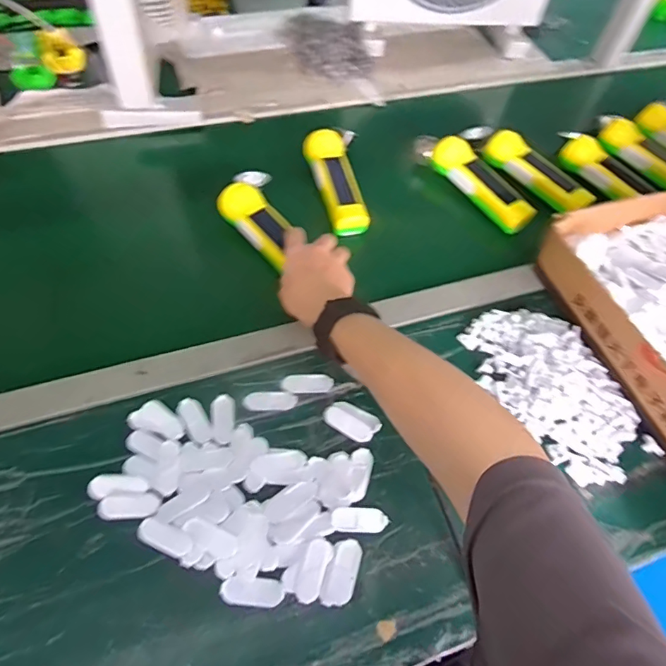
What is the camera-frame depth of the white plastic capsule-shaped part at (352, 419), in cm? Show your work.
Opposite edges: (326, 408), (376, 433)
True size across the line of sight ≈ 5.6 cm
Size in the image = √((376 - 326)² + (433 - 408)²) = 56 px
Focal length ≈ 470 px
Distance = focal length · true size / size in the image = 470 · 5.6 / 56 = 47.0 cm
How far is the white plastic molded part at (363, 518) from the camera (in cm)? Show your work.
Opposite edges: (330, 519), (389, 521)
True size across the line of sight ≈ 5.3 cm
Size in the image = √((389 - 330)² + (521 - 519)²) = 59 px
Distance = focal length · true size / size in the image = 470 · 5.3 / 59 = 42.2 cm
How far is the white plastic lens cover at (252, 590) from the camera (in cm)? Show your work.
Opposite edges: (219, 589), (284, 594)
True size across the line of sight ≈ 5.4 cm
Size in the image = √((284 - 219)² + (594 - 589)²) = 65 px
Distance = focal length · true size / size in the image = 470 · 5.4 / 65 = 39.0 cm
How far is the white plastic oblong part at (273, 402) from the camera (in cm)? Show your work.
Opposite edges: (242, 401), (298, 400)
True size across the line of sight ≈ 5.7 cm
Size in the image = √((298 - 242)² + (401 - 400)²) = 56 px
Distance = focal length · true size / size in the image = 470 · 5.7 / 56 = 47.8 cm
